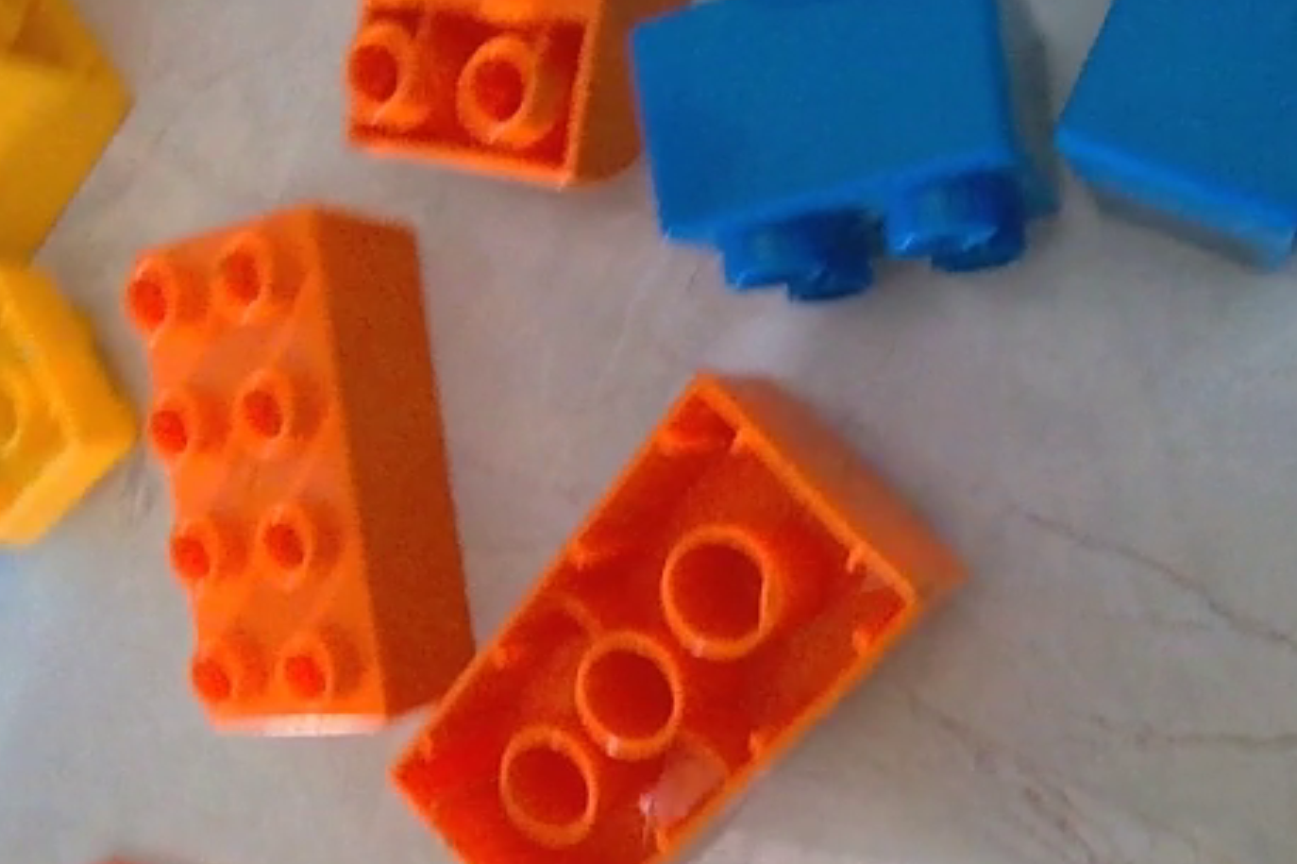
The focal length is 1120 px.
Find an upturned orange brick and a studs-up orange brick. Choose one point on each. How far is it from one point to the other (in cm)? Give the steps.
Upturned orange brick: pixel (666, 661), depth ≈ 11.7 cm
Studs-up orange brick: pixel (298, 463), depth ≈ 13.6 cm
Difference across the image ≈ 5.2 cm
Depth difference = 13.6 − 11.7 = 1.9 cm
Straight-line distance = √(difference across the image² + depth difference²) = √(5.2² + 1.9²) = 5.5 cm
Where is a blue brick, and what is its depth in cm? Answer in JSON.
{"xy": [848, 106], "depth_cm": 9.1}
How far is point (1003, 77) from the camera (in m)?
0.09
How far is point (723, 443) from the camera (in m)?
0.12
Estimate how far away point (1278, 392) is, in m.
0.11
